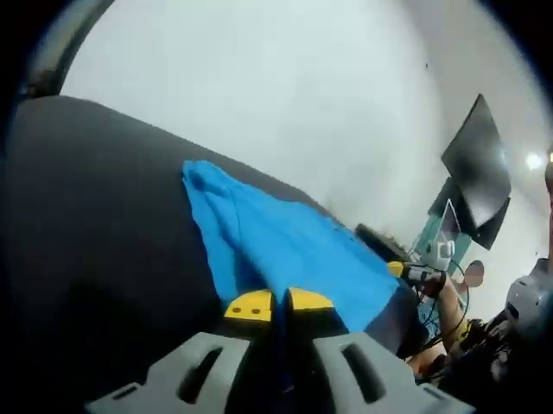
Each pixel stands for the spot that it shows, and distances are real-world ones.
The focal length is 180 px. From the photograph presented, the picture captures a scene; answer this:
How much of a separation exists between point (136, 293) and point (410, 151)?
1.674m

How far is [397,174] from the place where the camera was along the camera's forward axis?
48.52 inches

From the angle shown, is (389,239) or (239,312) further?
(389,239)

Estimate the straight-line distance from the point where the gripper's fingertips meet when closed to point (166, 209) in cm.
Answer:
12.7

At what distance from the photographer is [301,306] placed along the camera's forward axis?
84 mm

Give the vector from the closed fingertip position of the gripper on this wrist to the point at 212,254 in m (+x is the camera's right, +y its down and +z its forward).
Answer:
(-0.051, -0.013, 0.012)

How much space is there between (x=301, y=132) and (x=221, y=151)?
335 millimetres

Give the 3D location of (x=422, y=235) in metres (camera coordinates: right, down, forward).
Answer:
(0.905, 0.179, 0.894)

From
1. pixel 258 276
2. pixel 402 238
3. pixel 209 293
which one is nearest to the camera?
pixel 209 293

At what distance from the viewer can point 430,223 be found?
2.819ft

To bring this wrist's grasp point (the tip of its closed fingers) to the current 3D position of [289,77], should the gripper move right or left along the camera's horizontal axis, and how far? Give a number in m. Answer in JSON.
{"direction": "right", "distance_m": 0.038}

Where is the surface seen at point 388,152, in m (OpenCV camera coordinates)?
(0.732, -0.377, 1.045)

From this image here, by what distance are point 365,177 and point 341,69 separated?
2.239ft

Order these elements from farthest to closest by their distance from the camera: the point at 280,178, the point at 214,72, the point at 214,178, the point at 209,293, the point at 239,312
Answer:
the point at 280,178, the point at 214,72, the point at 214,178, the point at 209,293, the point at 239,312

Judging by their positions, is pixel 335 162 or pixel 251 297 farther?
pixel 335 162

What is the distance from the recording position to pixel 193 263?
0.125m

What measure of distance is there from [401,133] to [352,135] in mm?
531

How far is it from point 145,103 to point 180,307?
616 millimetres

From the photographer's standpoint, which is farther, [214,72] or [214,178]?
[214,72]

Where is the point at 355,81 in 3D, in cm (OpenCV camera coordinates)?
(36.2, -60.9, 67.2)

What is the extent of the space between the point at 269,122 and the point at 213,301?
65.6cm

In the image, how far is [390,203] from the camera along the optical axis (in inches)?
55.73

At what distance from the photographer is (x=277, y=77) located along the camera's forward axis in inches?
21.43

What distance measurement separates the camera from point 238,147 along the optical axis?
64.0 centimetres

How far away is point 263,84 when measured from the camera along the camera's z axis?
542mm

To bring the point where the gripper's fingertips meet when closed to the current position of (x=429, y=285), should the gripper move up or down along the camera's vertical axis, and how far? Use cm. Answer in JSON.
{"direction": "down", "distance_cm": 14.0}

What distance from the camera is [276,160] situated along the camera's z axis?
2.450 ft
